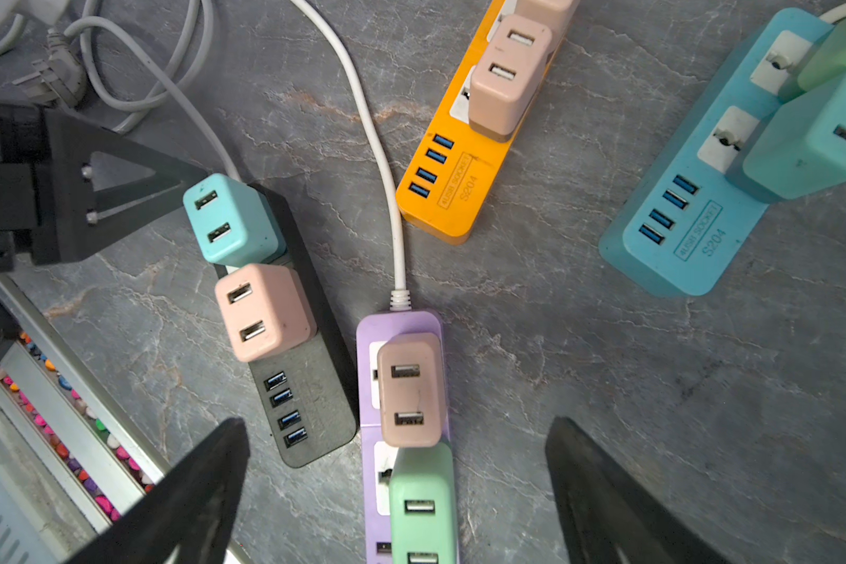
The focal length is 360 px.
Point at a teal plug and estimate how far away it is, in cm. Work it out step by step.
Location: (423, 499)
Edges: (390, 505), (455, 502)
Apparent size = √((455 - 390)² + (505 - 502)²) = 65 px
True size ≈ 2.7 cm
Distance = focal length · true size / apparent size = 360 · 2.7 / 65 = 15.0 cm
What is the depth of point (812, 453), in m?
0.190
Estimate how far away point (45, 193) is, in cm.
16.3
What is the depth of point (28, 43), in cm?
31.8
